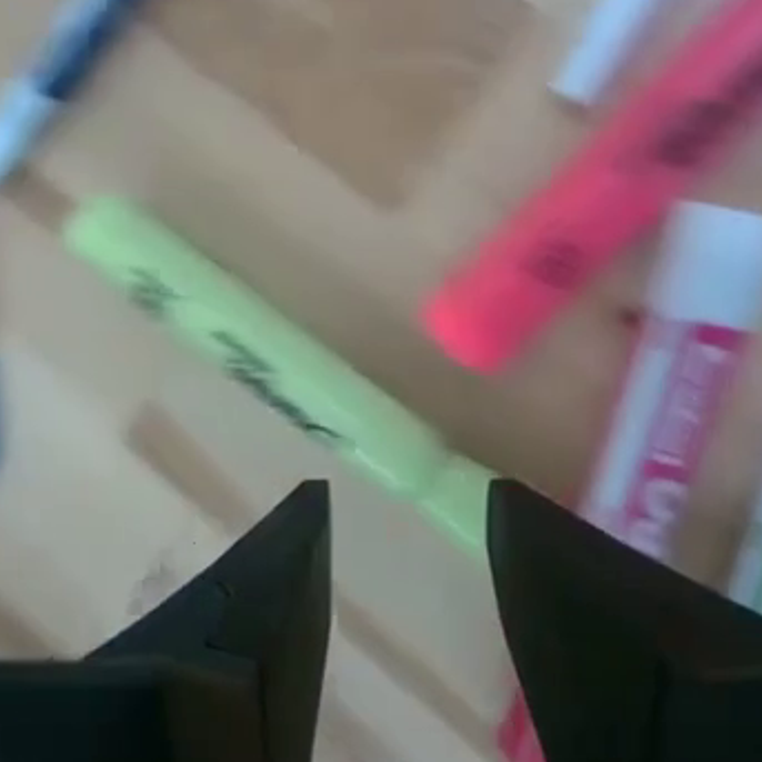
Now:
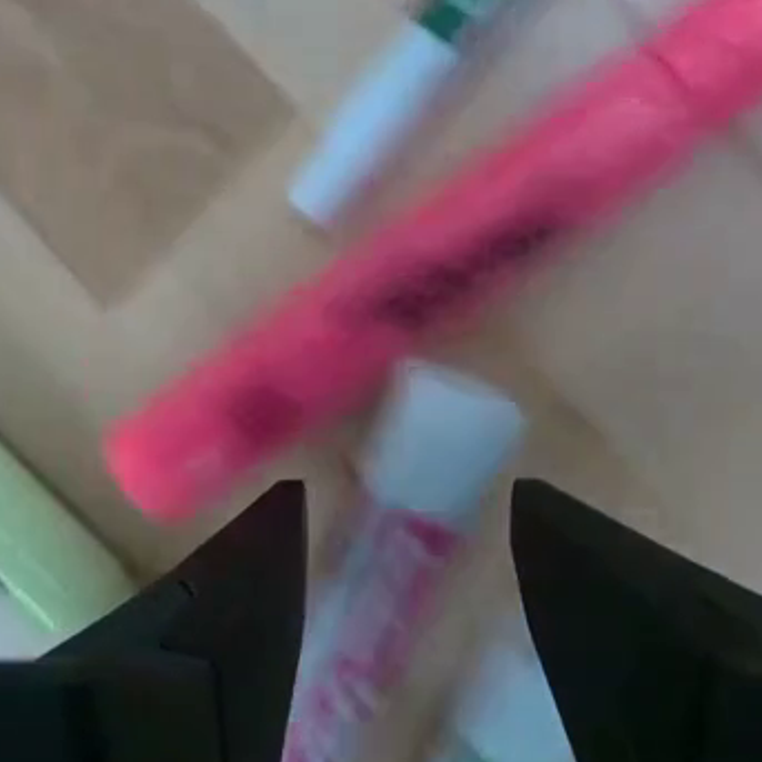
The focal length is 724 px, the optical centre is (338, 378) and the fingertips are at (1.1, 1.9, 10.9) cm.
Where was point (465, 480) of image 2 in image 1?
[748, 287]
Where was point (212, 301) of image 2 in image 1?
[483, 189]
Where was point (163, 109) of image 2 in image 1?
[424, 41]
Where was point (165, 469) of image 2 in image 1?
[480, 329]
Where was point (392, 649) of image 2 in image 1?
[692, 445]
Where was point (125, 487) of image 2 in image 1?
[446, 350]
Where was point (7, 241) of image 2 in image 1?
[303, 177]
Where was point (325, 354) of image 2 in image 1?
[617, 201]
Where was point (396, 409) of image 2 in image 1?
[678, 241]
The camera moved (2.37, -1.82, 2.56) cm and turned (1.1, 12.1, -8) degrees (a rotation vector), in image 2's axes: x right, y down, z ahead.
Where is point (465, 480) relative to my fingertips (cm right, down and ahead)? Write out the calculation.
Same point in image 1: (748, 287)
Lens distortion: small
Without the rotation = (748, 287) rotated by (-1.1, -12.1, 8) degrees = (572, 351)
Parallax in y = 351 − 480 = -129 px
Pixels from centre = 351 − 378 = -27 px
Depth = (focal length × move down − pixels from centre × move ahead) ÷ parallax = (724 × (-1.82) − (-27) × 2.56) ÷ (-129) = (-1317.68 − (-69.12)) ÷ (-129) = -1248.56 ÷ (-129) = 9.7 cm
Right of the camera = (x − centre x) × depth ÷ focal length = (465 − 338) × 9.7 ÷ 724 = 1.7 cm
Down from the camera = (y − centre y) × depth ÷ focal length = (480 − 378) × 9.7 ÷ 724 = 1.4 cm
From the fingertips = (right, down, depth) − fingertips = (1.7, 1.4, 9.7) − (1.1, 1.9, 10.9) = (0.6, -0.5, -1.2) cm
Would closing now pinch that exact spot? yes
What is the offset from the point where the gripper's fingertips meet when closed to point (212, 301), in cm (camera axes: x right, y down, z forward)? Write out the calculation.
Same point in image 1: (483, 189)
Lens distortion: small
Without the rotation = (483, 189) rotated by (-1.1, -12.1, 8) degrees = (352, 219)
Parallax in x = 352 − 212 = 140 px
Pixels from centre = 352 − 338 = 14 px
Depth = (focal length × move right − pixels from centre × move ahead) ÷ parallax = (724 × 2.37 − 14 × 2.56) ÷ 140 = (1715.88 − 35.84) ÷ 140 = 1680.04 ÷ 140 = 12.0 cm
Right of the camera = (x − centre x) × depth ÷ focal length = (212 − 338) × 12.0 ÷ 724 = -2.1 cm
Down from the camera = (y − centre y) × depth ÷ focal length = (301 − 378) × 12.0 ÷ 724 = -1.3 cm
From the fingertips = (right, down, depth) − fingertips = (-2.1, -1.3, 12.0) − (1.1, 1.9, 10.9) = (-3.2, -3.2, 1.1) cm
Would closing now pinch that exact spot? no
